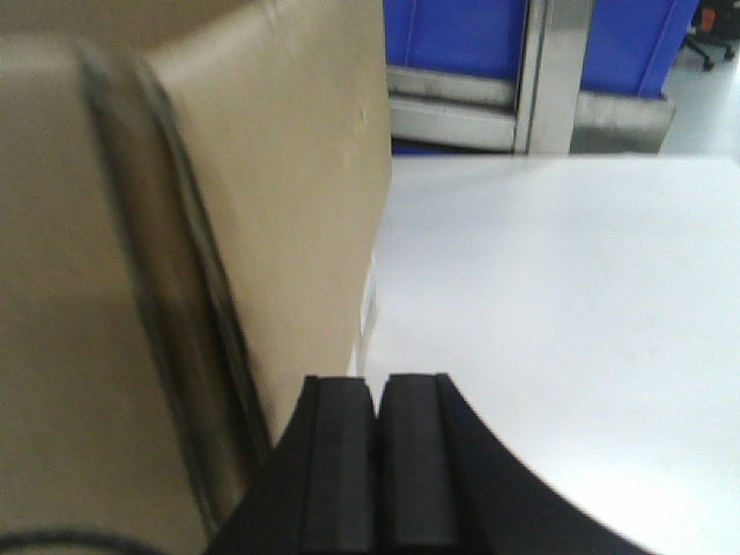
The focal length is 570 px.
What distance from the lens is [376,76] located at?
0.968 feet

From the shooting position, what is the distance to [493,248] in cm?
50.0

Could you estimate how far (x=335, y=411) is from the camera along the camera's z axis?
0.096 metres

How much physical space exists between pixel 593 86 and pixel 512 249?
0.964ft

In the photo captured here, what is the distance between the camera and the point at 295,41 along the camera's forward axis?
14.9 centimetres

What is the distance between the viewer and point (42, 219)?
0.094m

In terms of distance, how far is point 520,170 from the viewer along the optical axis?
2.059 ft

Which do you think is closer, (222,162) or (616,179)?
(222,162)

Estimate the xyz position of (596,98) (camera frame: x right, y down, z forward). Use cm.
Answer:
(25.3, -18.1, 66.3)

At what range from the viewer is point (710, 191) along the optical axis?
0.576 meters

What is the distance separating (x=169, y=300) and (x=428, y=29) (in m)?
0.627

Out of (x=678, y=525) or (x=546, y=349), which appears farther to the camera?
(x=546, y=349)

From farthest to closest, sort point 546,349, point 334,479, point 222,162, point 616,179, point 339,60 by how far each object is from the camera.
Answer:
point 616,179 → point 546,349 → point 339,60 → point 222,162 → point 334,479

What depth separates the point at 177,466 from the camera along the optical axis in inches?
4.71

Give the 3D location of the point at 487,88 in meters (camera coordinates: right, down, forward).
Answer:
(0.132, -0.194, 0.664)

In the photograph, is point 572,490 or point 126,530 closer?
point 126,530

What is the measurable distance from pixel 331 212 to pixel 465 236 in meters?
0.340

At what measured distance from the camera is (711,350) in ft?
1.283

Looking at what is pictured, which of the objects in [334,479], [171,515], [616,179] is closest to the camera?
[334,479]

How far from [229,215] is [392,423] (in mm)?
47

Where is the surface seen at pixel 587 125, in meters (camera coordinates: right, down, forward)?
(0.251, -0.155, 0.679)

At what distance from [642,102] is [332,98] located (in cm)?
58.5

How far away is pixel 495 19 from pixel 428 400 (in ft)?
2.054
